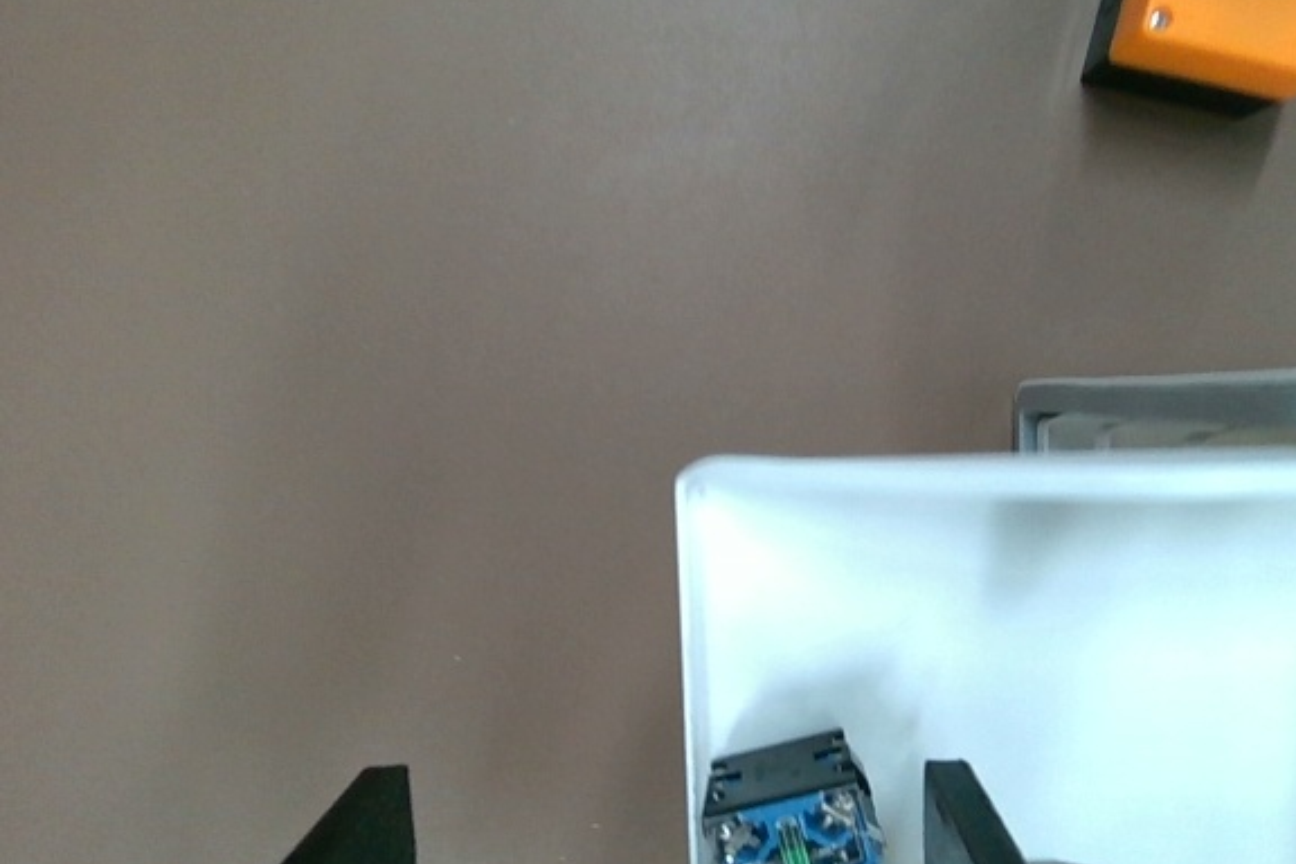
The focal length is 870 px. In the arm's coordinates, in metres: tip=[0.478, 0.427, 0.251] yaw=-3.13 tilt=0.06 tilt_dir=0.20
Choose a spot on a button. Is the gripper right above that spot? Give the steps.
Button: pixel (799, 860)
Going straight down, the gripper lands at: (684, 708)
Offset right in the picture ≈ 0.025 m
Offset up in the picture ≈ -0.021 m
Picture right, in the arm's axes = (cos(yaw), sin(yaw)) = (cos(-3.13), sin(-3.13)) = (-1.000, -0.012)
Picture up, in the arm's axes = (-sin(yaw), cos(yaw)) = (0.012, -1.000)
Move = offset right × picture right + offset up × picture up = 0.025 × (-1.000, -0.012) + (-0.021) × (0.012, -1.000) = (-0.025, 0.021) m
Target = tip + move = (0.478, 0.427) + (-0.025, 0.021) = (0.453, 0.448) m
Distance to move = √((-0.025)² + 0.021²) = 0.033 m
Lined up (within 0.02 m)? 0.033 ≥ 0.02, so no
